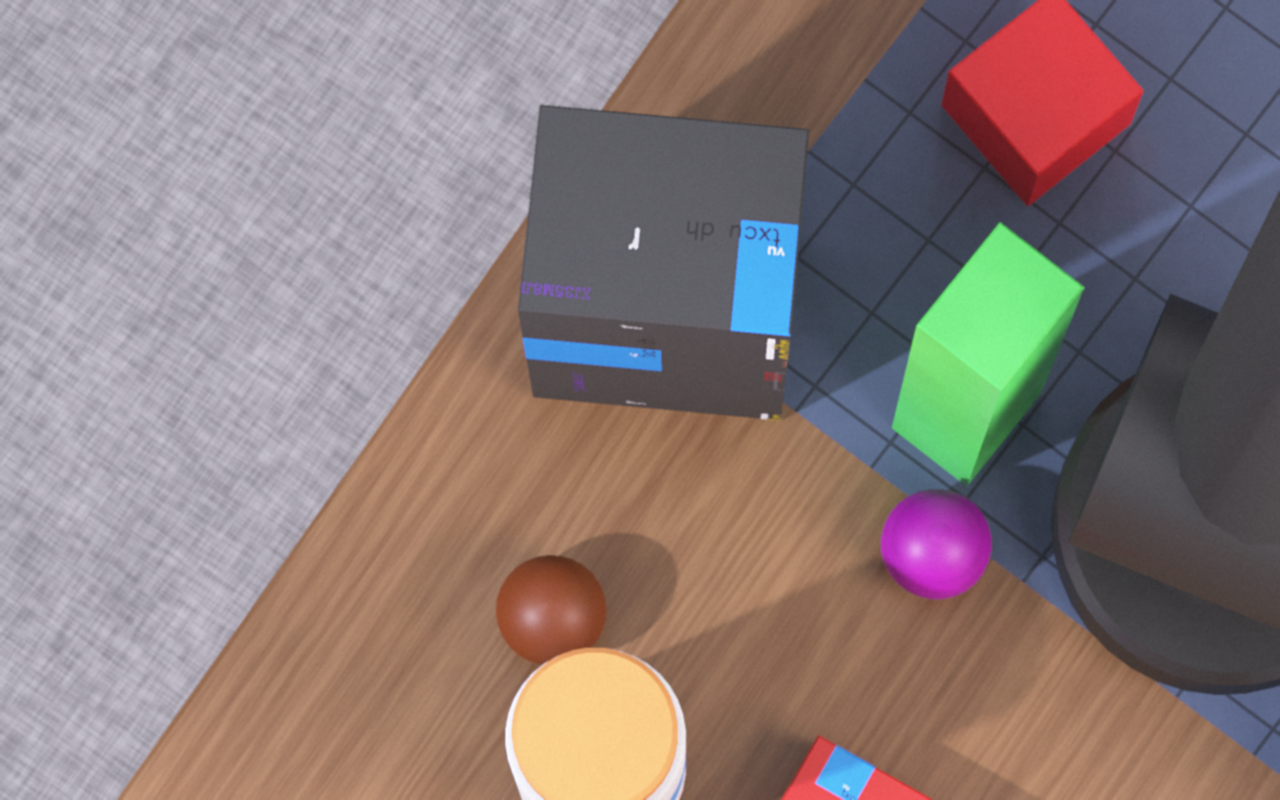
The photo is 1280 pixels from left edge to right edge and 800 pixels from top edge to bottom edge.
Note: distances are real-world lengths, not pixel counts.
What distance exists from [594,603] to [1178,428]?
0.790 ft

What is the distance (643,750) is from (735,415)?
18.4cm

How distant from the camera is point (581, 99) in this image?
8.279 feet

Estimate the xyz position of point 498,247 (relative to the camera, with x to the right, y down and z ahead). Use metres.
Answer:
(-0.078, -0.084, 2.508)

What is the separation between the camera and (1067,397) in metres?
1.66

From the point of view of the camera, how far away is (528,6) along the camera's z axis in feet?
8.31

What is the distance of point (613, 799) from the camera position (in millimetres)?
1514

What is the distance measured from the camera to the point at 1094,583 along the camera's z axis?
1613 mm

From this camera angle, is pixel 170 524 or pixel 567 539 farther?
pixel 170 524

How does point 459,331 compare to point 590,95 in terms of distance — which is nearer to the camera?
point 459,331

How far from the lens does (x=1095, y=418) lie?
1626 mm

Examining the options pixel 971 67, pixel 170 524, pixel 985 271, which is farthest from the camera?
pixel 170 524

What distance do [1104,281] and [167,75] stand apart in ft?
3.19

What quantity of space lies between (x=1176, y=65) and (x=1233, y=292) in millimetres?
299

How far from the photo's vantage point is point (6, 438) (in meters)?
2.49

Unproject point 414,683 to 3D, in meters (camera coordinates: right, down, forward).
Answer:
(-0.082, 0.103, 1.645)

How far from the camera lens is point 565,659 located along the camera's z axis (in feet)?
5.00
